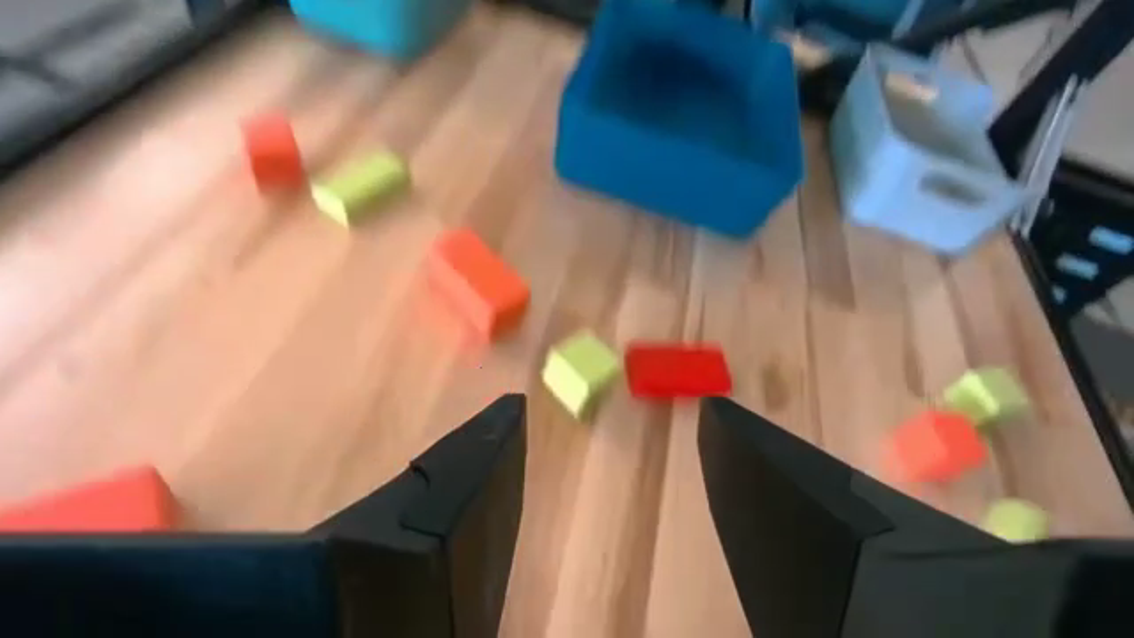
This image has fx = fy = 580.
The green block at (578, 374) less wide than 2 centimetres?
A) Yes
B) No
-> B
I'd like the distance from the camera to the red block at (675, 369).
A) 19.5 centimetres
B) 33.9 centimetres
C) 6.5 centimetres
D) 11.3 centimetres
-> B
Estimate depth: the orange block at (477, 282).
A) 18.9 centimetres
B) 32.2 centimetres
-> B
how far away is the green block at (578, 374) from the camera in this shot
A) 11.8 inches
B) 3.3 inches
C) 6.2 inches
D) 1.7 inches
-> A
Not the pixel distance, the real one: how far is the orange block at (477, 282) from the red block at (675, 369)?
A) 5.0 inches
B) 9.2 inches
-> A
